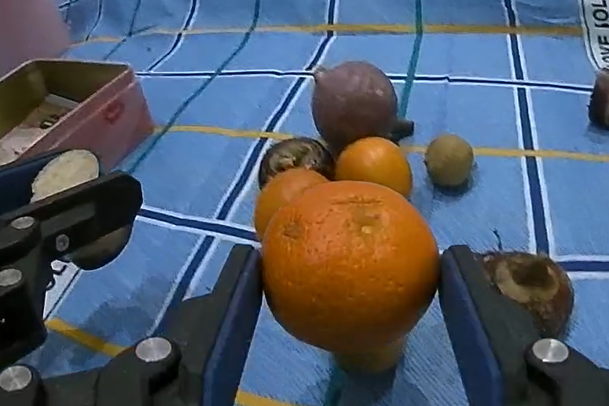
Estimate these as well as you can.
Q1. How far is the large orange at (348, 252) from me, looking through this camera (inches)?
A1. 4 inches

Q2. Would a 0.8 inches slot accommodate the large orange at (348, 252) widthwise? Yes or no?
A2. no

